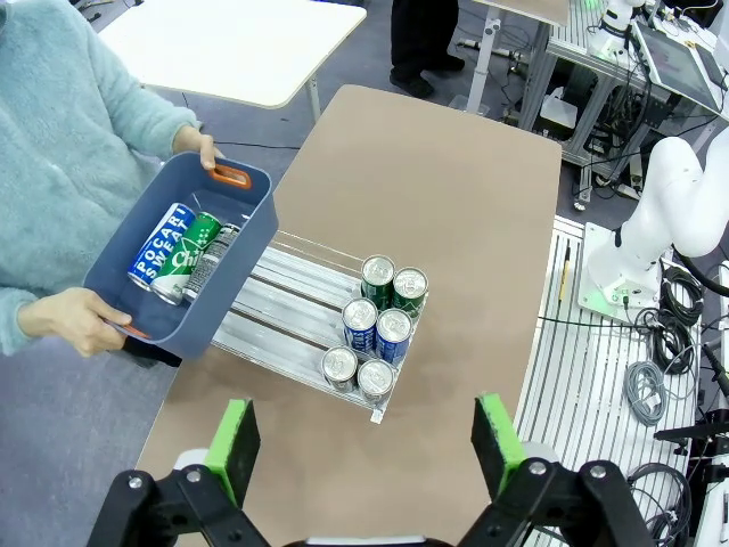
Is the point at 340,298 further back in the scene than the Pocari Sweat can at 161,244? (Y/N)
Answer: Y
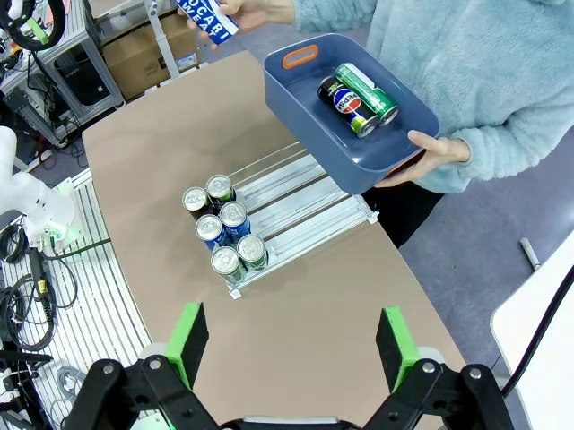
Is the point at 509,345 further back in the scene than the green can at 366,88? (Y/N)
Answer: Y
